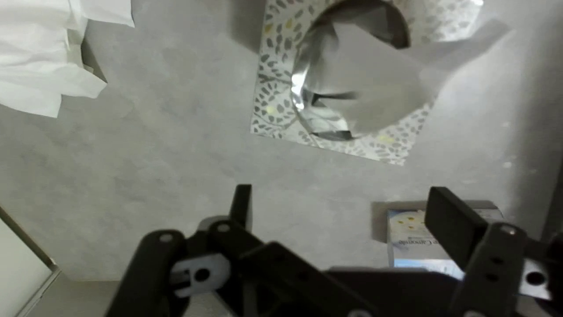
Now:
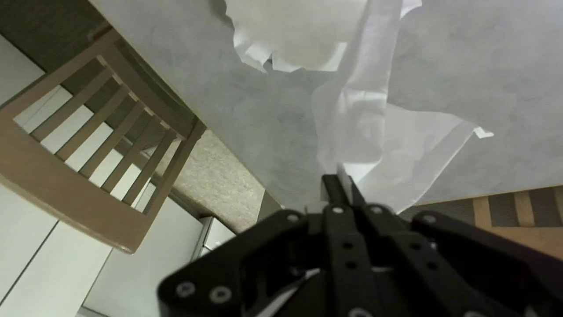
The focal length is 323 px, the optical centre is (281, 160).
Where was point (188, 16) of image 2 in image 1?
out of view
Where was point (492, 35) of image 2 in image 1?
[196, 110]
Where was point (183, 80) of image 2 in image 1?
out of view
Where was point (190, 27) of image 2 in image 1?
out of view
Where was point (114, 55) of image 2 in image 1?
out of view
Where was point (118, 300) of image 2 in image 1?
out of view
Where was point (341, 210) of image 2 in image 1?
on the gripper
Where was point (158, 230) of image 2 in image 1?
out of view
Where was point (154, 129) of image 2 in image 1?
out of view
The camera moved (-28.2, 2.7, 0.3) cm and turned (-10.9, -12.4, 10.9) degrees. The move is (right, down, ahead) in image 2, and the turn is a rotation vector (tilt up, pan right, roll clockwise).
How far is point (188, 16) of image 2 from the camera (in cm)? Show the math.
In image 1: out of view, so can't triangulate
Depth by eye ≈ 44.9 cm
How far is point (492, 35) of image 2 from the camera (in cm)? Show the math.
In image 1: (196, 110)
Lens distortion: small
Without the rotation = (196, 110) rotated by (10.9, 12.4, -10.9) degrees = (252, 58)
Disparity in x = 252 − 492 = -240 px
Pixels from centre = 252 − 281 = -29 px
Depth = (focal length × move right − pixels from centre × move ahead) ÷ disparity = (323 × (-28.2) − (-29) × 0.3) ÷ (-240) = (-9108.6 − (-8.7)) ÷ (-240) = -9099.9 ÷ (-240) = 37.9 cm
